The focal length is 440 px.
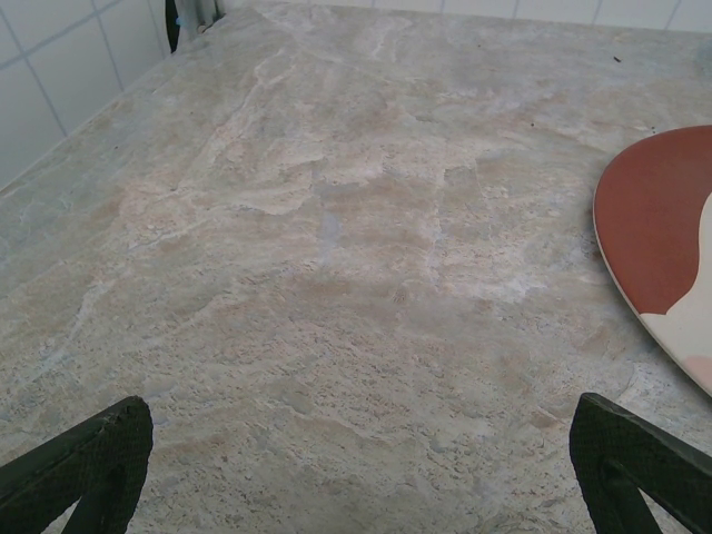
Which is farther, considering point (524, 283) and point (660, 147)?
point (660, 147)

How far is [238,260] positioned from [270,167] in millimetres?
74

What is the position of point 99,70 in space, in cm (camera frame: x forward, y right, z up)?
(36.0, -21.3, 16.6)

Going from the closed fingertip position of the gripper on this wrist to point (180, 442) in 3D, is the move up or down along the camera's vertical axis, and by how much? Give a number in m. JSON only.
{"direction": "down", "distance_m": 0.022}

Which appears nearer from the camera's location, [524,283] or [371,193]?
[524,283]

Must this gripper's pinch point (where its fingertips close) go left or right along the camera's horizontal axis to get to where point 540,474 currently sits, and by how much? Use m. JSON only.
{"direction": "right", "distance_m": 0.055}

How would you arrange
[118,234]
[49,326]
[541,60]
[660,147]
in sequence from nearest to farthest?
[49,326] → [118,234] → [660,147] → [541,60]

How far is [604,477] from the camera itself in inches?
3.26

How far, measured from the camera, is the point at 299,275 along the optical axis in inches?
7.38

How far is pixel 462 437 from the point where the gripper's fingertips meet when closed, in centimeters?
5.9

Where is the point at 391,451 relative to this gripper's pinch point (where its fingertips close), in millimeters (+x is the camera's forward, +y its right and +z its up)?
(41, 10, -24)

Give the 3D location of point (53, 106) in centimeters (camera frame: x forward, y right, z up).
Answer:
(32.2, -22.5, 12.2)

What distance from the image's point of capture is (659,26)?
0.430 m

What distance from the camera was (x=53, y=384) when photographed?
0.493 ft

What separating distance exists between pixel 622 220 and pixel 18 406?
0.841 feet

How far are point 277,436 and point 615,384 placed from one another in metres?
0.118

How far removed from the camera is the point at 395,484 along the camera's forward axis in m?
0.129

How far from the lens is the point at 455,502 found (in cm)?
12.6

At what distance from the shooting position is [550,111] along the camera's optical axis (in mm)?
293

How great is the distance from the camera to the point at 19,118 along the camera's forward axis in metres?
0.296

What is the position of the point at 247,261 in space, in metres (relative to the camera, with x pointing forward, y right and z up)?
(0.192, -0.047, 0.003)

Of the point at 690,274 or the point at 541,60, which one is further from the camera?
the point at 541,60

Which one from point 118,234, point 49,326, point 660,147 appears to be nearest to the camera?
point 49,326

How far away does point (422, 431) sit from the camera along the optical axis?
141mm

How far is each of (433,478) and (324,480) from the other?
33mm

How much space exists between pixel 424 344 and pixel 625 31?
421mm

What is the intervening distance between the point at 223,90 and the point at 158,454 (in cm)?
26.0
